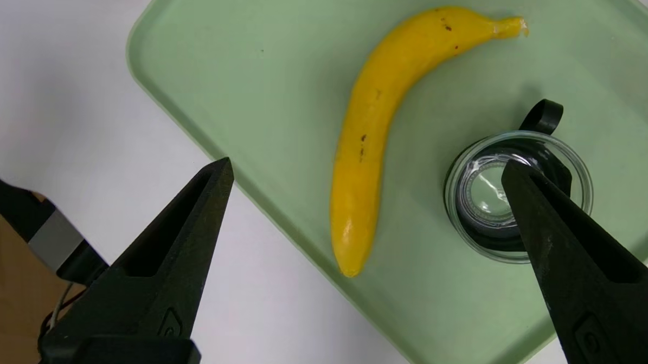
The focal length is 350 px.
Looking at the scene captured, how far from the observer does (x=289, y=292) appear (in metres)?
0.279

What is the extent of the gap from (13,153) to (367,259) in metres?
0.332

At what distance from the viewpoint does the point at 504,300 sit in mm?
244

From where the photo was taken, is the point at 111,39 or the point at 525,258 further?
the point at 111,39

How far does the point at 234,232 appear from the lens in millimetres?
286

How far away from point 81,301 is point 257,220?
213 millimetres

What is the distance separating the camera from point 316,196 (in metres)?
0.269

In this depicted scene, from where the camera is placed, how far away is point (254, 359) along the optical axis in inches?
11.36

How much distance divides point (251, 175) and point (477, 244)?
6.70 inches

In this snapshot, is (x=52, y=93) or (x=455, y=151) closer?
(x=455, y=151)

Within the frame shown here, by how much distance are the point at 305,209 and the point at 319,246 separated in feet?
0.100

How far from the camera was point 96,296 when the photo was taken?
6.9 centimetres

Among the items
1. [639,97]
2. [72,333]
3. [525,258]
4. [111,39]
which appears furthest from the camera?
[111,39]

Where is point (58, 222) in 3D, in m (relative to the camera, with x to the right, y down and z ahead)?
(-0.322, 0.049, 0.434)

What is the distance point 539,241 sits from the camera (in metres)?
0.093

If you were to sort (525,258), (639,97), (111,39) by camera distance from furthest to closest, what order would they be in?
(111,39) → (639,97) → (525,258)

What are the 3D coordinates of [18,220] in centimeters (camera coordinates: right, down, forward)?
(-38.1, 4.8, 44.8)

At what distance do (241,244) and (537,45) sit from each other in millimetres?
260

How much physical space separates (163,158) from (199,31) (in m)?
0.107

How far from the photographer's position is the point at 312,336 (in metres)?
0.277

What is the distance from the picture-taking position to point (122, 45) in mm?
299

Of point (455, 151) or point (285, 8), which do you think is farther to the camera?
point (285, 8)

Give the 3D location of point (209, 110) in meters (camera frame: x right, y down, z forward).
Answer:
(-0.091, -0.057, 0.283)
